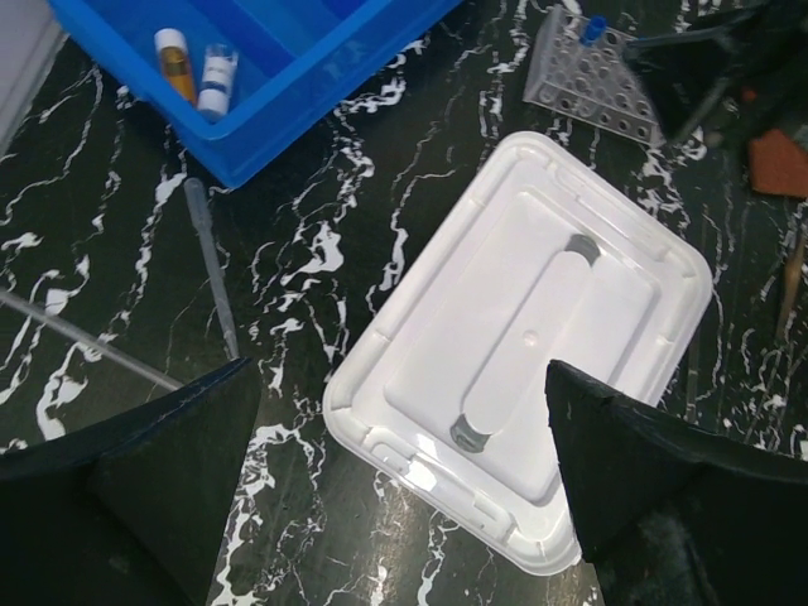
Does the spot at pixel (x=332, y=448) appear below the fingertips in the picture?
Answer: Yes.
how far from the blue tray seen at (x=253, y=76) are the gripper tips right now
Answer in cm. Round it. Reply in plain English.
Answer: The Euclidean distance from the gripper fingertips to the blue tray seen at (x=253, y=76) is 33 centimeters.
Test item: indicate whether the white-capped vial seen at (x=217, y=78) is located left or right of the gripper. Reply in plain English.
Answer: To grasp the white-capped vial seen at (x=217, y=78), the jaws have to slide left.
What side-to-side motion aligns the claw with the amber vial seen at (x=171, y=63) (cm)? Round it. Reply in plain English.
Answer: With respect to the gripper tips, the lateral displacement of the amber vial seen at (x=171, y=63) is 17 centimeters to the left.
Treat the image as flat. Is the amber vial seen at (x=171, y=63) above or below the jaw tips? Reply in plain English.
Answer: The amber vial seen at (x=171, y=63) appears above the jaw tips in the image.
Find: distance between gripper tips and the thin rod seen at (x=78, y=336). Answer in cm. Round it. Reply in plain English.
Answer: Right now, the thin rod seen at (x=78, y=336) is 29 centimeters from the gripper tips.
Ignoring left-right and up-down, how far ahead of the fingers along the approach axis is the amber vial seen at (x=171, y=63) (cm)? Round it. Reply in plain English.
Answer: Projected onto the approach axis, the distance from the fingertips to the amber vial seen at (x=171, y=63) comes to 29 centimeters.
